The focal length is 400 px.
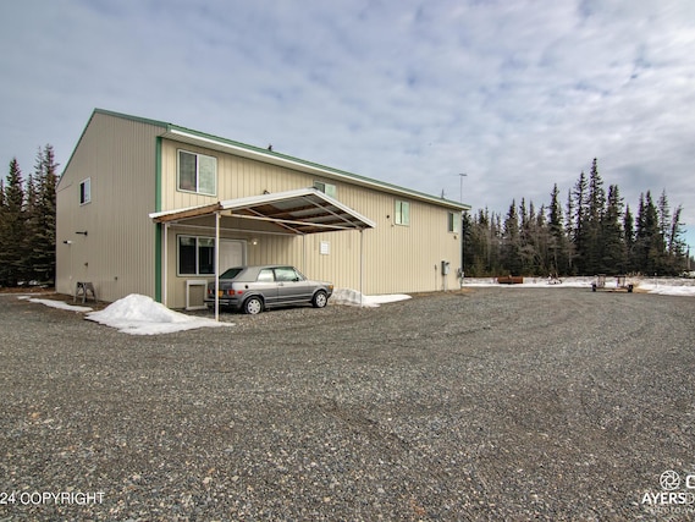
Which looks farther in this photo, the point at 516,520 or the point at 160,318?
the point at 160,318

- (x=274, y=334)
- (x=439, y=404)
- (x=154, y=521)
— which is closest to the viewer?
(x=154, y=521)

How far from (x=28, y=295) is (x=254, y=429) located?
20.0 meters

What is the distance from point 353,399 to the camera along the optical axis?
3.88 metres

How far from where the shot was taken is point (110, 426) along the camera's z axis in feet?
10.5

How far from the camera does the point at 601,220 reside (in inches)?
1950

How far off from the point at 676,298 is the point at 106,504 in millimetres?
20701

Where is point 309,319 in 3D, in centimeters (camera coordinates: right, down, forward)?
(-90, 140, 957)

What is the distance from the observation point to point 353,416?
345 cm

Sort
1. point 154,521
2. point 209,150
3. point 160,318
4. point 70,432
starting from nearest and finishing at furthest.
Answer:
1. point 154,521
2. point 70,432
3. point 160,318
4. point 209,150

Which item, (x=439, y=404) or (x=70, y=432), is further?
(x=439, y=404)

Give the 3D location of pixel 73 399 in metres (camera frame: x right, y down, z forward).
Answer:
(-2.56, 1.29, 3.83)

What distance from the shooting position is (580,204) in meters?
52.9

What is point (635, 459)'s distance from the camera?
268cm

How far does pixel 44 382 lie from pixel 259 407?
2558 millimetres

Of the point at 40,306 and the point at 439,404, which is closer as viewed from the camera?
the point at 439,404

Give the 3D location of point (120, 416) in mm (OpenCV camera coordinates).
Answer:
(-1896, 1297, 3401)

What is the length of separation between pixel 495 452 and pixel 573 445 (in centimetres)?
64

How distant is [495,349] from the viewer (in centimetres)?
616

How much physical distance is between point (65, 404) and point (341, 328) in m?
5.25

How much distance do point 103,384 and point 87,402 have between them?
597 millimetres

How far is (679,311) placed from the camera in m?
11.5

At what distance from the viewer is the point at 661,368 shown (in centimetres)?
509
